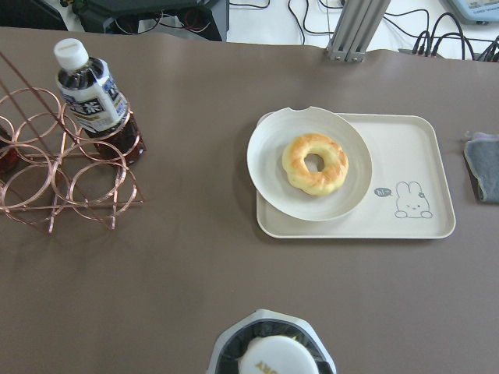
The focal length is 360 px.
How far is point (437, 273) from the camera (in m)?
0.535
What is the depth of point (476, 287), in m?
0.531
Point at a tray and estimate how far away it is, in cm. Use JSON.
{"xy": [408, 181], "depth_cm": 59.0}
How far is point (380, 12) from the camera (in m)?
0.582
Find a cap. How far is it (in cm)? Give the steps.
Position in the image: (70, 52)
Edges: (63, 40), (77, 67)
Size in pixels = √((77 - 63)² + (67 - 40)²) = 30 px
Physical size ≈ 3.2 cm
Distance from the camera = focal length × physical size / size in pixels = 360 × 3.2 / 30 = 38.4 cm
